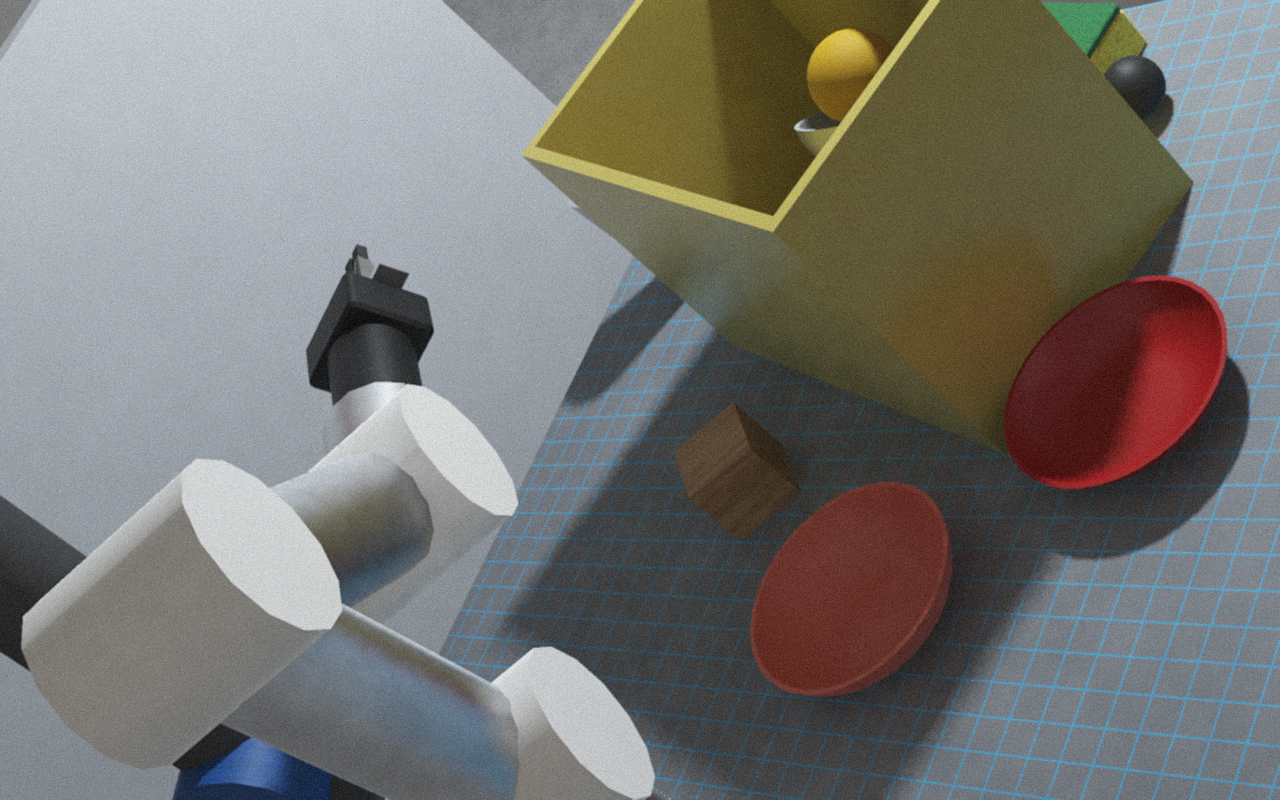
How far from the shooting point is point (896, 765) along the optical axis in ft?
3.75

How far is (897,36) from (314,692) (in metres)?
0.62

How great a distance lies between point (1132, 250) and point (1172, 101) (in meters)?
0.12

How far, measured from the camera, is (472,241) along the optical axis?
1776 millimetres

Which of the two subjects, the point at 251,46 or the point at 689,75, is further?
the point at 251,46

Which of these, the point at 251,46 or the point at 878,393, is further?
the point at 251,46

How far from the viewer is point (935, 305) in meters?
1.17

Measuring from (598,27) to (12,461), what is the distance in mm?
2114

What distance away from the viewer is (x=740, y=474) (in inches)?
51.81

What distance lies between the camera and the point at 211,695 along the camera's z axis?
2.872ft

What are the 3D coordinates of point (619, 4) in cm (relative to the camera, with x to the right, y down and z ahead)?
(-3.4, -65.4, 347.2)

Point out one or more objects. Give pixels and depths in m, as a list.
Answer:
- bowl (852, 591): 1.241 m

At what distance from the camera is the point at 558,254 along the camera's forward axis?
1.84m

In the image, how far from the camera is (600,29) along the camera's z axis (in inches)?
136.50

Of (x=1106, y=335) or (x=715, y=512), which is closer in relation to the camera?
(x=1106, y=335)

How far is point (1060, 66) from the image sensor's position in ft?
3.87

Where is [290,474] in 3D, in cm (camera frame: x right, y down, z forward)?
(-27.5, 5.9, 165.3)

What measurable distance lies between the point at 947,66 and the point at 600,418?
1.593ft
